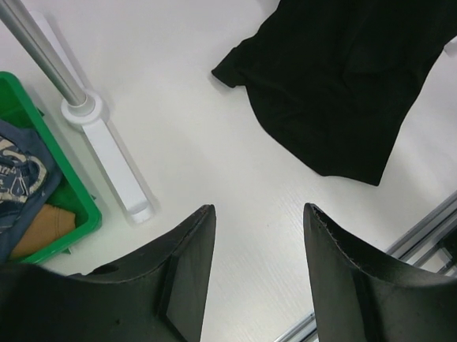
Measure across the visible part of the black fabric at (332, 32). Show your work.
Real span ≈ 26.8 cm
Endpoints: (281, 0), (420, 89)
Span in pixels = √((420 − 281)² + (89 − 0)²) = 165 px
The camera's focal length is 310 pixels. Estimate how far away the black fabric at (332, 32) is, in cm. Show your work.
Depth = focal length × real span ÷ span in pixels = 310 × 26.8 ÷ 165 = 50.4 cm
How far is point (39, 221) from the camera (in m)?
0.381
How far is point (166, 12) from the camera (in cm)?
52.6
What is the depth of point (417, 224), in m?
0.469
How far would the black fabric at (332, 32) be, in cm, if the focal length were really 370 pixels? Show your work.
Depth = focal length × real span ÷ span in pixels = 370 × 26.8 ÷ 165 = 60.1 cm
